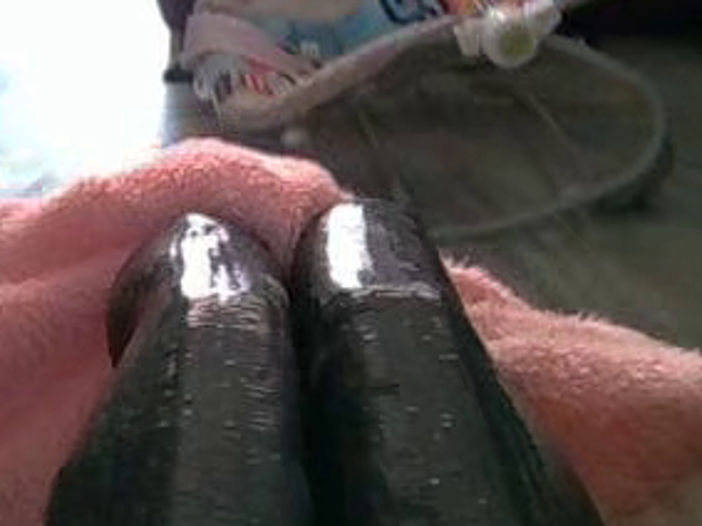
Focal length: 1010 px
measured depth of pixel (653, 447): 9.2 cm.
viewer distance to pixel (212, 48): 132.5 cm.
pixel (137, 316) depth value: 7.9 cm.
